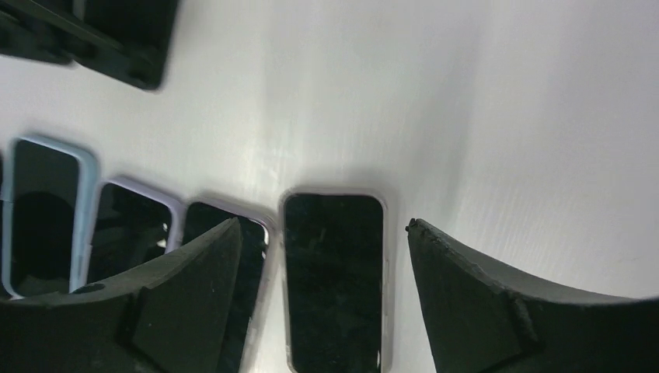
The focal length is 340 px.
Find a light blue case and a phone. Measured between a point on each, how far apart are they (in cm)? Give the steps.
Light blue case: pixel (88, 172), depth ≈ 26.2 cm
Phone: pixel (332, 221), depth ≈ 23.0 cm
Difference in the image plane ≈ 19.5 cm
Depth difference = 26.2 - 23.0 = 3.2 cm
Total distance = sqrt(difference in the image plane^2 + depth difference^2) = sqrt(19.5^2 + 3.2^2) = 19.8 cm
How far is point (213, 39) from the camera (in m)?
0.23
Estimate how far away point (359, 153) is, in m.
0.22
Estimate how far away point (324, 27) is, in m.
0.21
